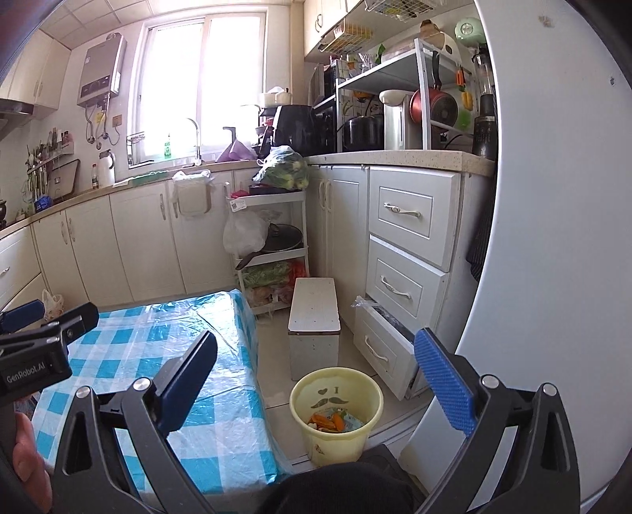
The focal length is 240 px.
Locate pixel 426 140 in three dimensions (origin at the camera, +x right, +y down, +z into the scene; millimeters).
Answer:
(348, -393, 638)

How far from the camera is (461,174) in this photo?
40.2cm

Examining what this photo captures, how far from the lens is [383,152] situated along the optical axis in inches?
23.29

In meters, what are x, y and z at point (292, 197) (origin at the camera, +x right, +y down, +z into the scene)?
(-0.108, -0.301, 1.057)

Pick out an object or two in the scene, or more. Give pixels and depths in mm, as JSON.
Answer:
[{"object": "yellow bin", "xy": [336, 411], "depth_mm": 612}, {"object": "white step stool", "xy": [314, 316], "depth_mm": 802}]

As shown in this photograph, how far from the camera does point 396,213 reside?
60.4cm

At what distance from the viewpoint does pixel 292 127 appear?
118.2 cm

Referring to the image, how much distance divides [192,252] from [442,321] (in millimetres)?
1207

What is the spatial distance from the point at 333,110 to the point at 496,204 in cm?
119.7

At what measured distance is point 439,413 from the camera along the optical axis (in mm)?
343

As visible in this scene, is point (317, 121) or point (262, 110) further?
point (262, 110)

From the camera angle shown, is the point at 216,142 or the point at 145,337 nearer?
the point at 145,337

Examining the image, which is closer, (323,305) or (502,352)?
(502,352)

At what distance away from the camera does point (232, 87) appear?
139.4 centimetres

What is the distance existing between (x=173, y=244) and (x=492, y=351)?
1.369 meters

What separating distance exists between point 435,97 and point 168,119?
175.1cm

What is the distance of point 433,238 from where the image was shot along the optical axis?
1.625ft

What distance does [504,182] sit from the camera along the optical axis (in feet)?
0.663
